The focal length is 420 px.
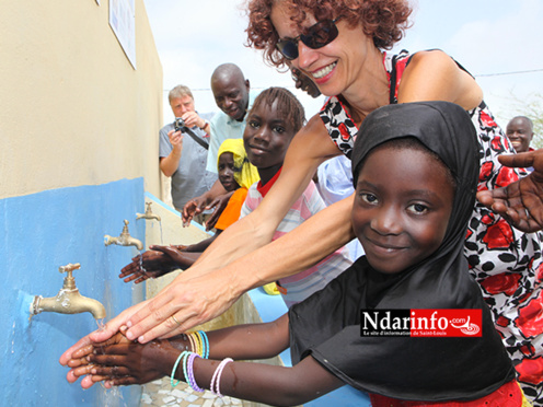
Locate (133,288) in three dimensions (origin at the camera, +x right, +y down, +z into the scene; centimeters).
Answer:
(-112, 69, 333)

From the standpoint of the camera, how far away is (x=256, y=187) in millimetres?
2524

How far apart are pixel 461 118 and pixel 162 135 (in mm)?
5222

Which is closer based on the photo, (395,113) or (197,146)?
(395,113)

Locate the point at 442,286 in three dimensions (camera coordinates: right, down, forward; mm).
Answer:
(442, 214, 1110)

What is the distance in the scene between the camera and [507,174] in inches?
56.7

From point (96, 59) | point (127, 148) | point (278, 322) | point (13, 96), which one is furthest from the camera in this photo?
point (127, 148)

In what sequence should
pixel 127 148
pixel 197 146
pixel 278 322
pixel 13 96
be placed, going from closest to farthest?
pixel 13 96 → pixel 278 322 → pixel 127 148 → pixel 197 146

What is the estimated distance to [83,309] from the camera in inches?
43.7

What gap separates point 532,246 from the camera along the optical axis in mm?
1390

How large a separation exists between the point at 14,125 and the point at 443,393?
4.30 ft

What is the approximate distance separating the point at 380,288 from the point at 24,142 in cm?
107

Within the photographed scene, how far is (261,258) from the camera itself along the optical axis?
4.52ft

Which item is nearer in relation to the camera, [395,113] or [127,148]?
[395,113]

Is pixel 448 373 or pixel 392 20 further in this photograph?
pixel 392 20

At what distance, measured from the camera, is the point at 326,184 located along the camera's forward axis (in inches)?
127

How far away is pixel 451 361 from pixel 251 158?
5.37 feet

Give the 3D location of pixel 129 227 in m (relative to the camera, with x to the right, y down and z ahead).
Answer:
(-1.15, 0.19, 3.33)

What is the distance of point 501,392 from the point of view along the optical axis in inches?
46.4

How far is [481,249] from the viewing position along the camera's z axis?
56.4 inches

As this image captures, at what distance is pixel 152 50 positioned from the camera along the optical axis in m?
6.59

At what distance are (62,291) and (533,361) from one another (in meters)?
1.49

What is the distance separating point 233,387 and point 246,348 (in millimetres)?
215
